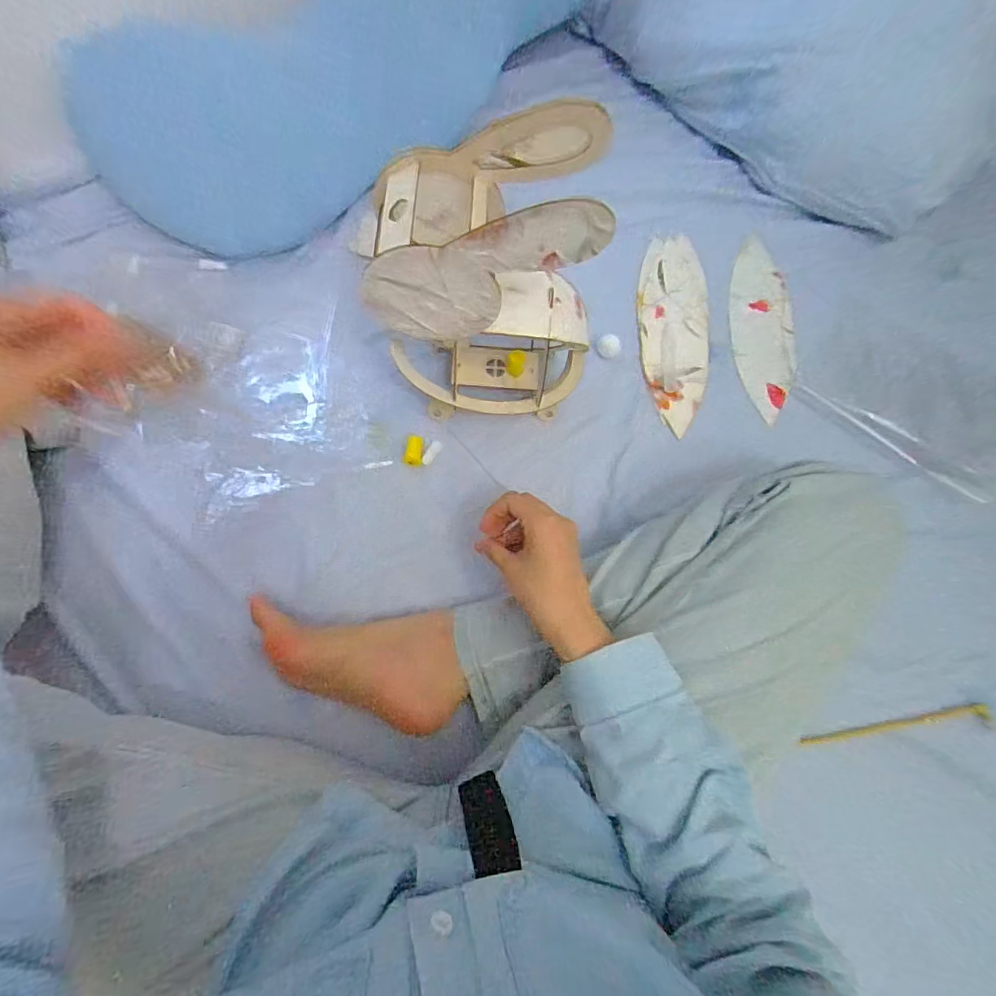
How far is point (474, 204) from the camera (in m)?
0.402
